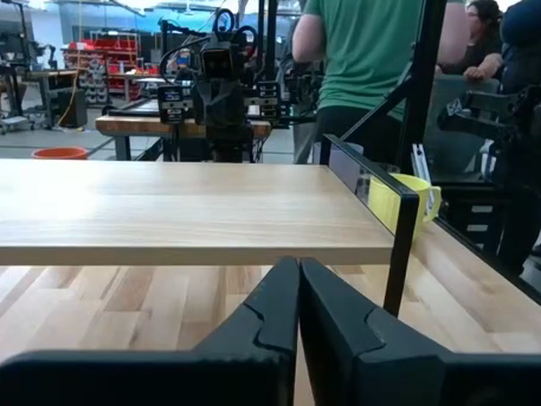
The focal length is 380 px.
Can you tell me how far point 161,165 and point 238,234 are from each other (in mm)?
186

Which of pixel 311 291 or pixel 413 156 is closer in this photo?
pixel 311 291

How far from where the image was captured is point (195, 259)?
0.722 ft

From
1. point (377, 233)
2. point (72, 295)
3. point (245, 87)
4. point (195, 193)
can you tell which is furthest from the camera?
point (245, 87)

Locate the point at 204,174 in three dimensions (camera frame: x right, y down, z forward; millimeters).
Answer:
(-62, -26, 358)

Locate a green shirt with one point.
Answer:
[368,52]

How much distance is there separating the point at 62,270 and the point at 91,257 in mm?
297

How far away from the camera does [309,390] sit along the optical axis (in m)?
0.311

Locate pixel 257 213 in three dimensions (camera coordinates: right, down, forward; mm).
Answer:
(-9, 7, 267)

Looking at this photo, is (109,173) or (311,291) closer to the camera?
(311,291)

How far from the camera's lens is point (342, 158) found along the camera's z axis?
0.349 meters

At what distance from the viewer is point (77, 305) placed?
1.301ft

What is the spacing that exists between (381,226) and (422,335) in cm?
20.2

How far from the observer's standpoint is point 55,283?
0.433 meters

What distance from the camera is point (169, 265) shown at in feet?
0.720

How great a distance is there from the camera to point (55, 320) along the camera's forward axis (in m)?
0.372

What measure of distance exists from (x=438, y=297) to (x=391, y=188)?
0.864 ft

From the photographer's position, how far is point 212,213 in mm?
264
